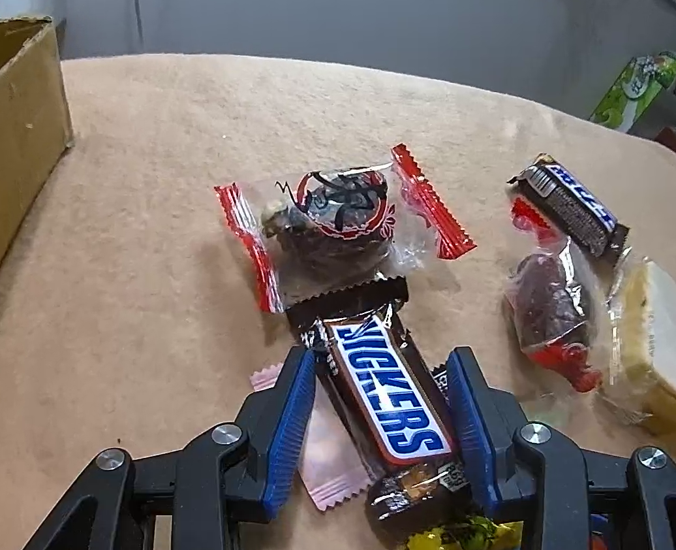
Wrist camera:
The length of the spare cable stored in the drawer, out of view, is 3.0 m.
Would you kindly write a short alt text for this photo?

A black and blue gripper reaches around a wrapped Snickers bar on a tan surface with other snacks nearby.

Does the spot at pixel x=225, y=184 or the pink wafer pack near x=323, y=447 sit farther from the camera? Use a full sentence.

Given the spot at pixel x=225, y=184 and the pink wafer pack near x=323, y=447, the farther one from the lens is the spot at pixel x=225, y=184.

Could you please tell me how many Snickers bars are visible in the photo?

Two Snickers bars

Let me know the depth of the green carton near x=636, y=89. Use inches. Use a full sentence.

The range from the camera to the green carton near x=636, y=89 is 24.5 in.

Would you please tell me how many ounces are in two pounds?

32 ounces

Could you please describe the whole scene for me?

Several individually wrapped snacks lie on a tan surface, including Snickers bars, clear packets with red ends and a pink packet. Two black gripper fingers with blue inner pads reach in from the bottom, on either side of a Snickers bar. Part of a cardboard box shows at the left, and a green package is at the upper right.

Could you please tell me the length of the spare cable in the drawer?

3.0 m

